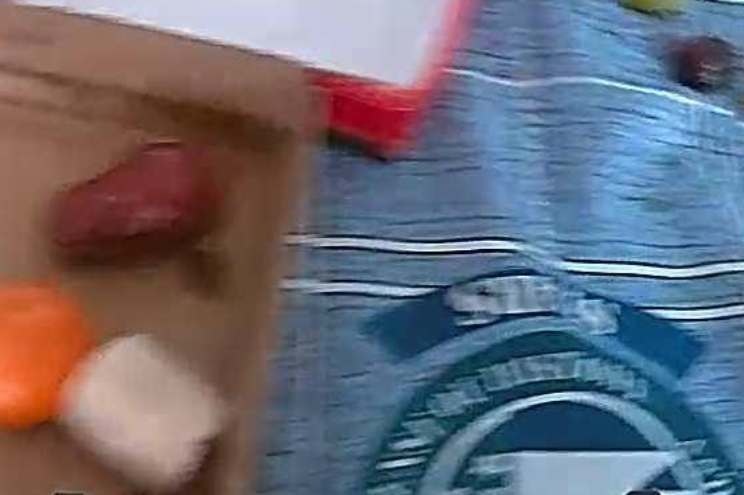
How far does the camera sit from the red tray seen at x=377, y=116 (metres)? It's about 0.234 metres away.
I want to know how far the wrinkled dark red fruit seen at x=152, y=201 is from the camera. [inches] Estimated at 8.1 inches.
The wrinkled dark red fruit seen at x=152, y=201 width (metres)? About 0.026 metres.
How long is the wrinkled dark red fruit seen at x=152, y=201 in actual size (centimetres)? Estimated 4.7 centimetres.
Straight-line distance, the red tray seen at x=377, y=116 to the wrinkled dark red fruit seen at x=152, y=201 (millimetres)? They're about 70 millimetres apart.
